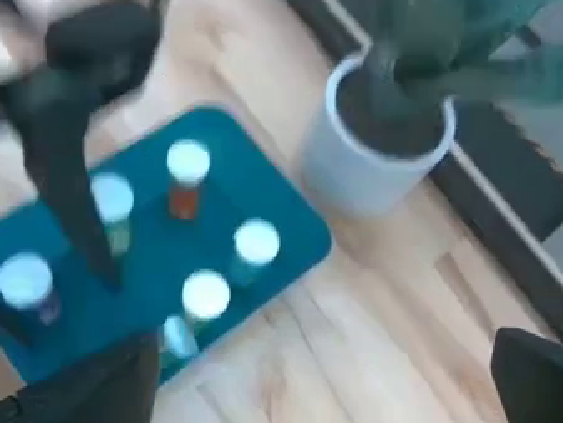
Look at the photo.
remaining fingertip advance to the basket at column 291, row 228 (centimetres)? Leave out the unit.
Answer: 24.2
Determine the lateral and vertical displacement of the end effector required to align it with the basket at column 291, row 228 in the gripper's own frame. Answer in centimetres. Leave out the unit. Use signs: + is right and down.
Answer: (-0.1, 5.3)
